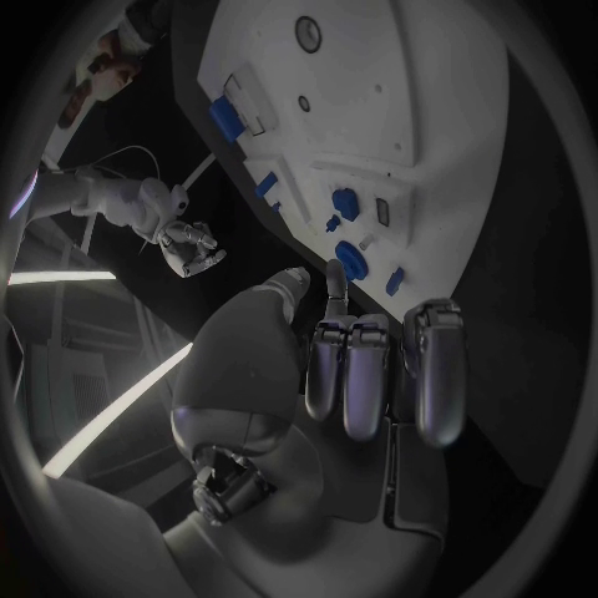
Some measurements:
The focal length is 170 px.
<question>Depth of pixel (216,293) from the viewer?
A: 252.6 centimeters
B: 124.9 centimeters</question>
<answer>B</answer>
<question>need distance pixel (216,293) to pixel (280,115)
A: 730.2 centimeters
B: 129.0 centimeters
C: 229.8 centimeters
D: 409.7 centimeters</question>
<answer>B</answer>
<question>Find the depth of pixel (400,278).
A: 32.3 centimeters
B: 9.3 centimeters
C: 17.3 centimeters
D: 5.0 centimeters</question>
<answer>C</answer>
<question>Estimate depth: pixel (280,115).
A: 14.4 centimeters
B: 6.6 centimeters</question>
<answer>A</answer>
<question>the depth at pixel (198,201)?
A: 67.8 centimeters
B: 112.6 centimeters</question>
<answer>B</answer>
